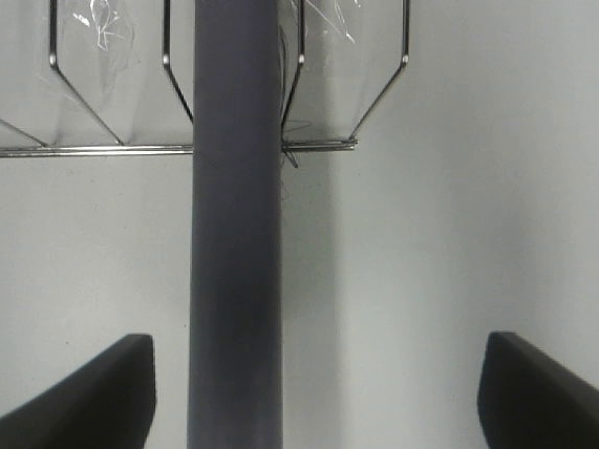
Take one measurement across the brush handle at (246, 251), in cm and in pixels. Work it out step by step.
Physical span ≈ 2.7 cm
Edge pixels: (191, 251), (280, 251)
Span in pixels = 280 − 191 = 89 px
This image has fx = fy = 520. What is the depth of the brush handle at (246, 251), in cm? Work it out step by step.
Distance = focal length × physical span ÷ span in pixels = 520 × 2.7 ÷ 89 = 15.8 cm
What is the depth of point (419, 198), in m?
0.272
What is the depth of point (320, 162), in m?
0.265
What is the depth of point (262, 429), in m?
0.153
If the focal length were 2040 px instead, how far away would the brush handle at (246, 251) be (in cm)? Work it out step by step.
Distance = focal length × physical span ÷ span in pixels = 2040 × 2.7 ÷ 89 = 61.9 cm
